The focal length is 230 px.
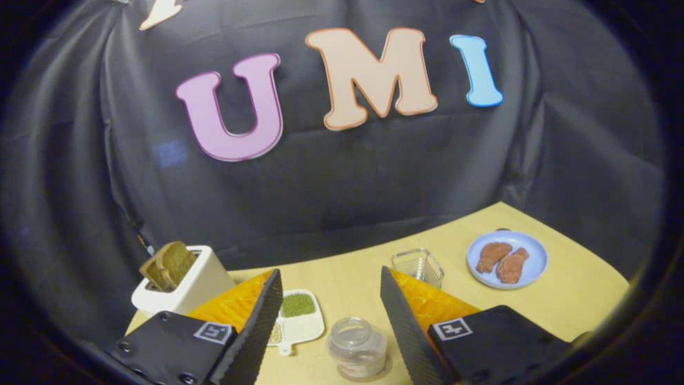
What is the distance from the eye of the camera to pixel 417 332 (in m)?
0.072

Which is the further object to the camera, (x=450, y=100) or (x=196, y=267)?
(x=450, y=100)

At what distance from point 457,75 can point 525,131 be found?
42.4 centimetres

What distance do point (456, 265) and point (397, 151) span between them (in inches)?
15.26

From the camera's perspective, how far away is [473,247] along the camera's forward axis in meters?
0.453

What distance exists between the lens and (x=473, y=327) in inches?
2.44

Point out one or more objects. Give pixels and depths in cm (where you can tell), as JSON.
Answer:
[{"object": "wooden table", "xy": [582, 292]}, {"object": "blue plate", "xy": [507, 260], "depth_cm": 38.3}, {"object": "white toaster", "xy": [185, 285], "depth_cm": 26.6}]

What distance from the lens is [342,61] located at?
0.513 m

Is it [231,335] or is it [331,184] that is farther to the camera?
[331,184]

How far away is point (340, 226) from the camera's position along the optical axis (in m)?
0.674

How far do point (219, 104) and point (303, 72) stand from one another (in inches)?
9.52

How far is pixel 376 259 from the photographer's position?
50.7 cm

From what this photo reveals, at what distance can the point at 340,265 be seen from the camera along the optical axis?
503mm

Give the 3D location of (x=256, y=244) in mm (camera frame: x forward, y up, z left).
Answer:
(646, -183, 258)

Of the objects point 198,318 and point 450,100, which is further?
point 450,100

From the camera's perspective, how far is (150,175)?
500 millimetres

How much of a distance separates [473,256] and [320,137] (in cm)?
50.4

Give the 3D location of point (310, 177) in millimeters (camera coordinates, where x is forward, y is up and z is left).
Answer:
(610, 46, 85)
